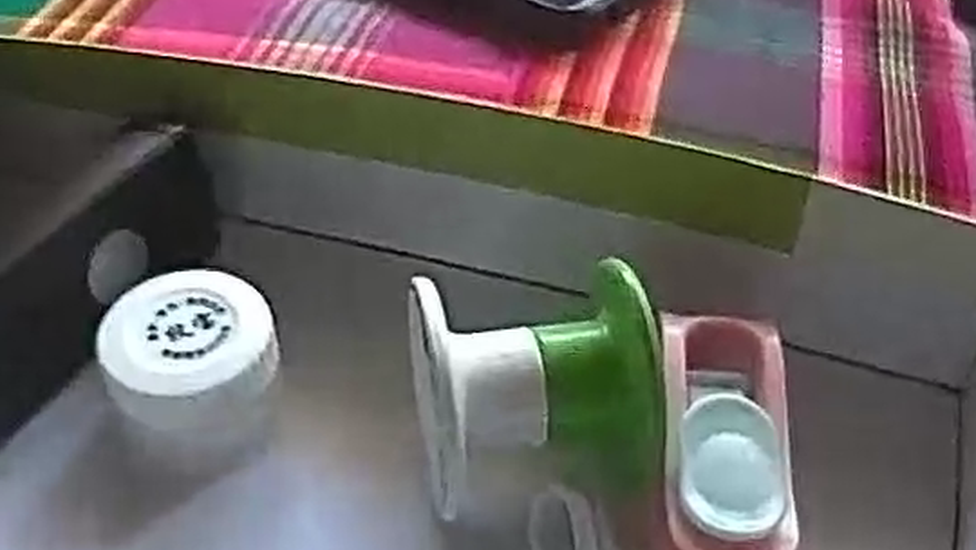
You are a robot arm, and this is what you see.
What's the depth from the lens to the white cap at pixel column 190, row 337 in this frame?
around 16.2 centimeters

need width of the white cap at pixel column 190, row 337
around 2.6 centimeters

